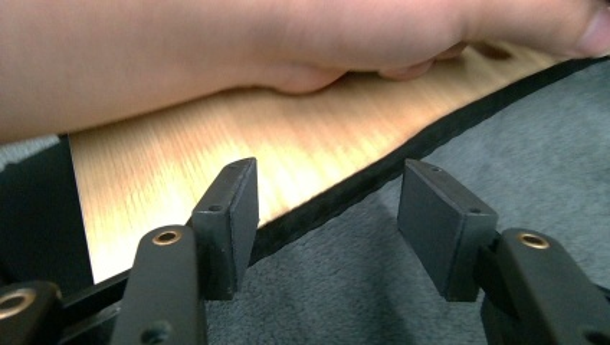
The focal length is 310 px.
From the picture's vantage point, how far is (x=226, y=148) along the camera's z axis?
13.3cm

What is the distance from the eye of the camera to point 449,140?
0.14m

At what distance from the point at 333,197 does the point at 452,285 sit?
57 millimetres

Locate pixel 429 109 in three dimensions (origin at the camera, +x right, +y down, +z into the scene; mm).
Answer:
(58, -29, 144)

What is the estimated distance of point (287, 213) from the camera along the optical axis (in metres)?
0.12

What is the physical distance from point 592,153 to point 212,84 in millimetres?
163

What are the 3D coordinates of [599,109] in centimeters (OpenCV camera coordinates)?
(13.7, -2.9, 14.4)

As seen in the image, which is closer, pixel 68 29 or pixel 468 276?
pixel 468 276

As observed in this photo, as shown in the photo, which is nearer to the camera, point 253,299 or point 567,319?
point 567,319

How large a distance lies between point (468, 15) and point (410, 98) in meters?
0.05

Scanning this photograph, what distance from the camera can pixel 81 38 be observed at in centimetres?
9.5

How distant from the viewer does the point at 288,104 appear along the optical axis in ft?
0.48

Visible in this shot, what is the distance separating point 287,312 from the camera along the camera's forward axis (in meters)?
0.10

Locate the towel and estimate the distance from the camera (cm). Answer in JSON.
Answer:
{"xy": [502, 144], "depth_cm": 13.5}

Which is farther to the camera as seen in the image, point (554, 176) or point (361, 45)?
point (554, 176)

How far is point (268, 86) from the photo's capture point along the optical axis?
0.491ft

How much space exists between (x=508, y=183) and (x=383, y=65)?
0.07 metres

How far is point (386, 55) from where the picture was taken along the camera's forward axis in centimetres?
10.6
